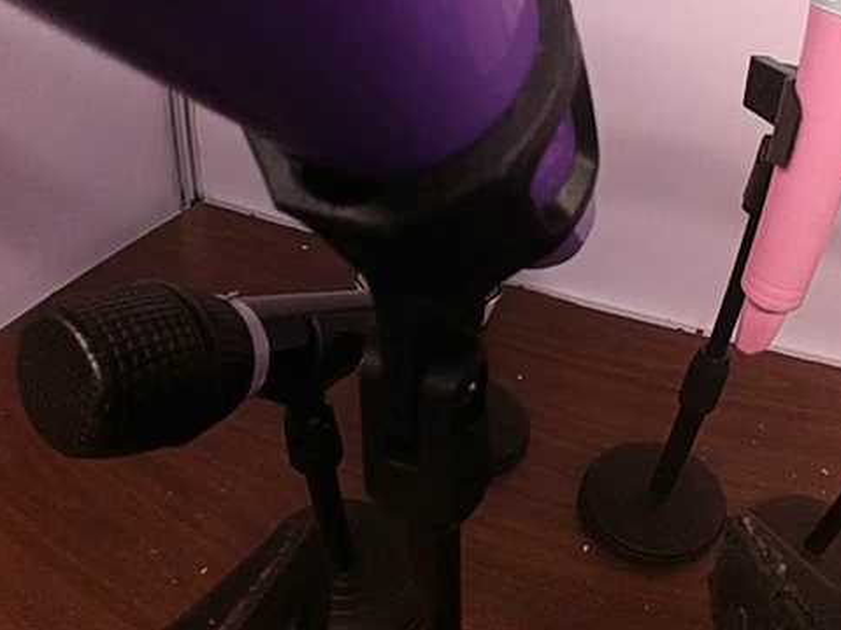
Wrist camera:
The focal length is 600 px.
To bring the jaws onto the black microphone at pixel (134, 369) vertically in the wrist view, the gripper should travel 1.5 centimetres up.
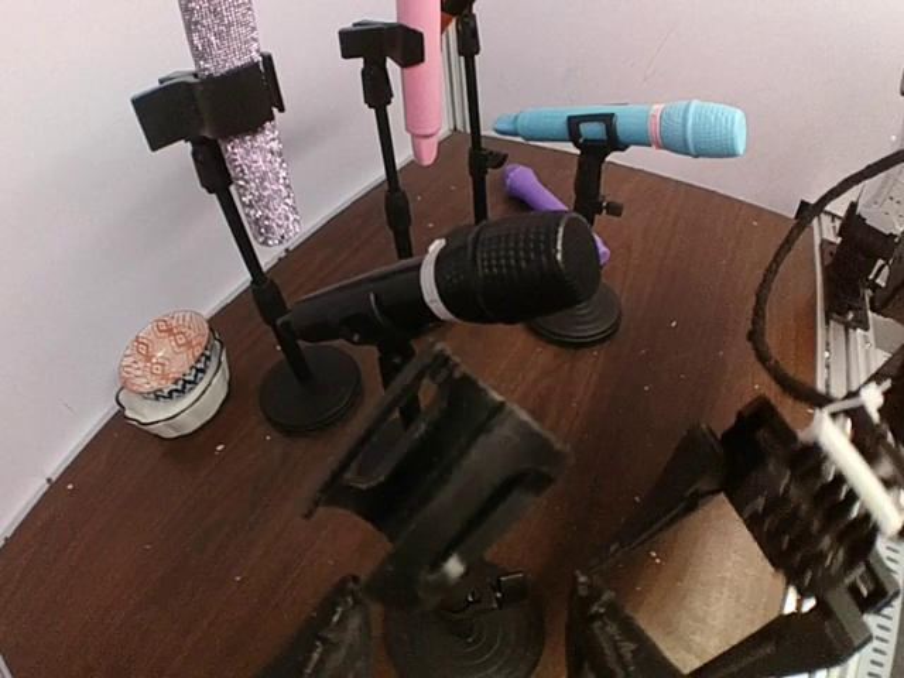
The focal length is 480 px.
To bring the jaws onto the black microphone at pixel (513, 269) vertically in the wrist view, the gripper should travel 4.4 centimetres up.
